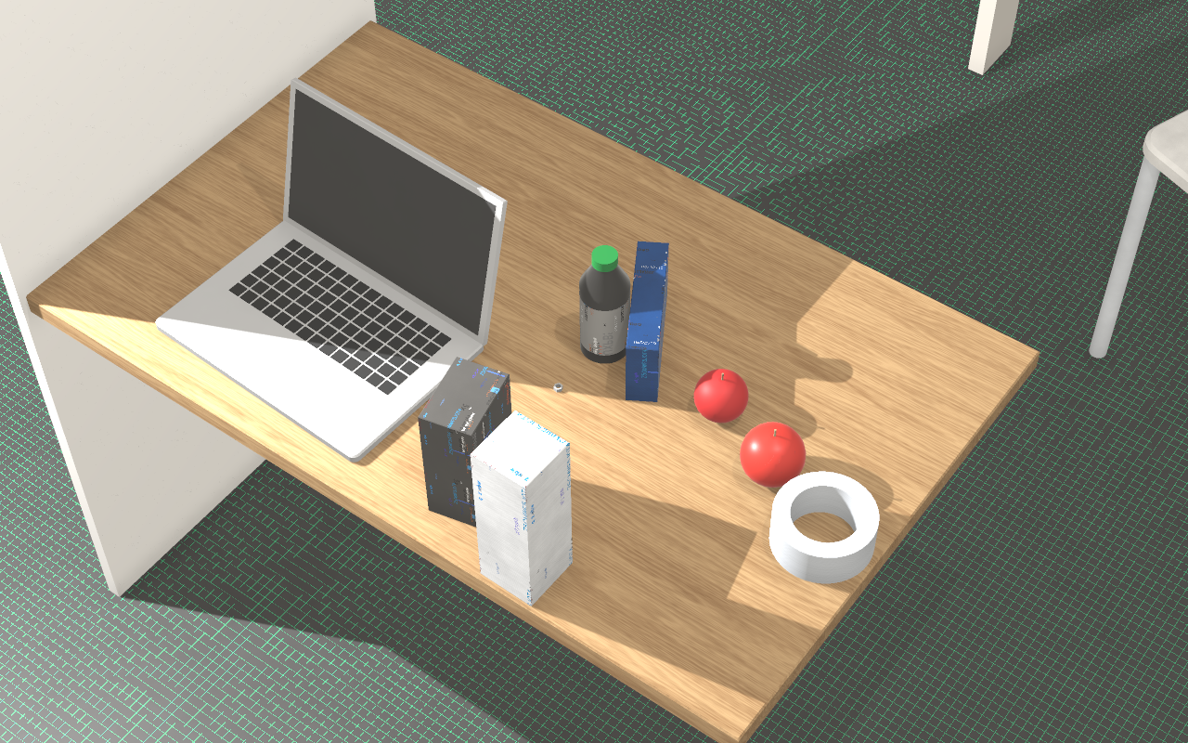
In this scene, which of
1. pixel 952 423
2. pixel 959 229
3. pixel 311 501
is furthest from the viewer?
pixel 959 229

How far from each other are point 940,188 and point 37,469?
1.587 m

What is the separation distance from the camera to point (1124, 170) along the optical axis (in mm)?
3436

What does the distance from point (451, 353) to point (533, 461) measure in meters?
0.387

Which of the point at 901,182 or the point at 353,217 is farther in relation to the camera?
the point at 901,182

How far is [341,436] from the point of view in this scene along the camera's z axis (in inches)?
87.41

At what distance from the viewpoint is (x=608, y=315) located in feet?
7.352

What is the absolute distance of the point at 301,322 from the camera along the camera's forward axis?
7.657 ft

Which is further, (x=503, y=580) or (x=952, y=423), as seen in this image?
(x=952, y=423)

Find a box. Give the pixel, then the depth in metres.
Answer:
[459, 434], 2.033 metres

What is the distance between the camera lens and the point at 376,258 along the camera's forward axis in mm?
2364

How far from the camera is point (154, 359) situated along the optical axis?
2.313m

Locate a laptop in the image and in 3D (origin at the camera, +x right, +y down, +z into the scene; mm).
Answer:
(352,281), at (-294, -109, 2376)

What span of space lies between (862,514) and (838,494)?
42 mm

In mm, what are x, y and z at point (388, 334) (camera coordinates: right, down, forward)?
(-244, -44, 2319)

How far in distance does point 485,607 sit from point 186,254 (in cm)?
73.3

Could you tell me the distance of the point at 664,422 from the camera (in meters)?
2.247

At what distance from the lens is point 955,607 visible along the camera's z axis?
2842mm

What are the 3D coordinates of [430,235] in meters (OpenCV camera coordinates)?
(-0.191, -0.159, 2.284)
